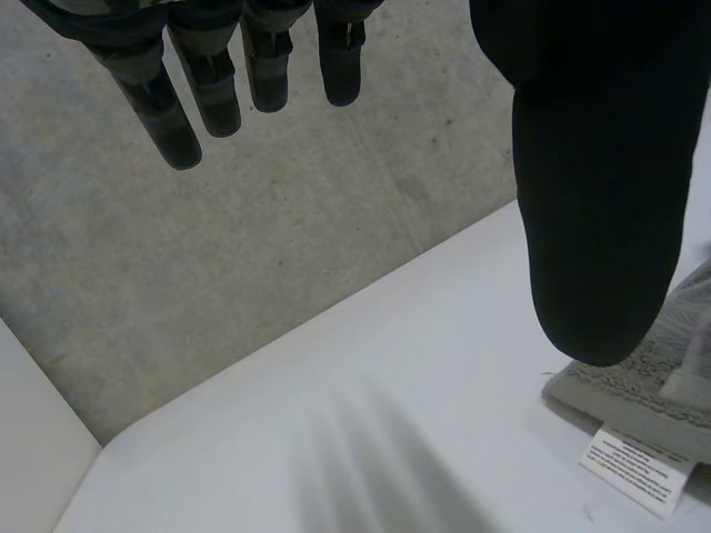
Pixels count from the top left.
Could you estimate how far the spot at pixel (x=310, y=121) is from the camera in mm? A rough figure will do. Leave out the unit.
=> 650
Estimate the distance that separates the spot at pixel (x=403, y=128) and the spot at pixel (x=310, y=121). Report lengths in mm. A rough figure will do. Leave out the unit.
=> 148
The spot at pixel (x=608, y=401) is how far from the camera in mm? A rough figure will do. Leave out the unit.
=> 259
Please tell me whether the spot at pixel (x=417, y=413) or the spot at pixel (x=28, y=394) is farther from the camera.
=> spot at pixel (x=28, y=394)
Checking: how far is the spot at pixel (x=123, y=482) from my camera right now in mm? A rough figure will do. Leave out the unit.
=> 499
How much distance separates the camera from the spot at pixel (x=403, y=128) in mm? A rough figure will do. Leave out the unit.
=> 687
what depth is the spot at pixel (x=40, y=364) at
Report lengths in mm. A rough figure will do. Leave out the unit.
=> 606
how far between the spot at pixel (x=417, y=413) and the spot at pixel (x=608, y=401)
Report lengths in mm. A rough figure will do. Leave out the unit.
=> 149
